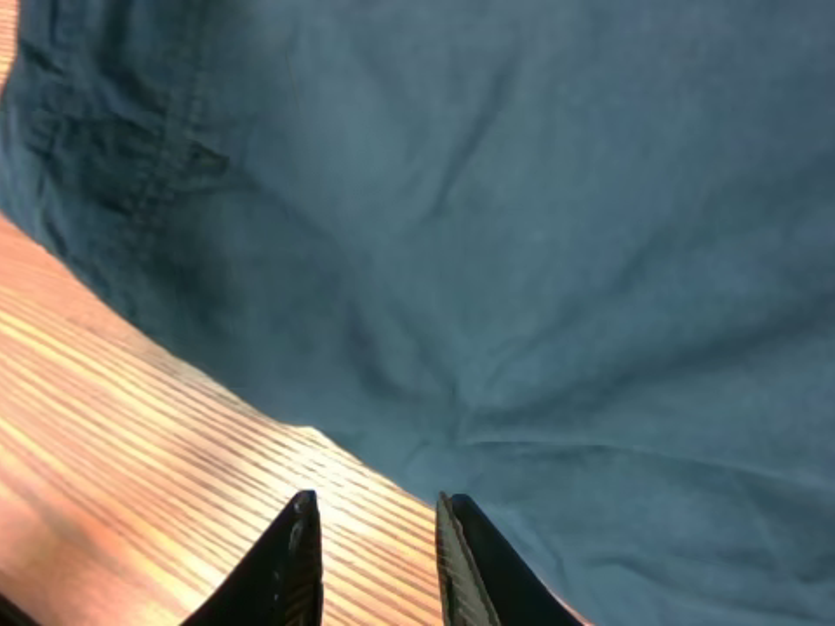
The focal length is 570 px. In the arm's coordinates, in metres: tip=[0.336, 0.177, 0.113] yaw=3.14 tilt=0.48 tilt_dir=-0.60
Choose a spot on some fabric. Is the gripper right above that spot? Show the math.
Fabric: at (538, 235)
Going straight down, the gripper lands at: (527, 355)
Offset right in the image ≈ 0.002 m
Offset up in the image ≈ 0.044 m
Image right, in the arm's axes = (cos(yaw), sin(yaw)) = (cos(3.14), sin(3.14)) = (-1.000, 0.002)
Image up, in the arm's axes = (-sin(yaw), cos(yaw)) = (-0.002, -1.000)
Move = offset right · image right + offset up · image up = 0.002 · (-1.000, 0.002) + 0.044 · (-0.002, -1.000) = (-0.002, -0.044) m
New position = tip + move = (0.336, 0.177) + (-0.002, -0.044) = (0.334, 0.133) m
Distance to move = √((-0.002)² + (-0.044)²) = 0.044 m
Lined up (within 0.02 m)? 0.044 ≥ 0.02, so no
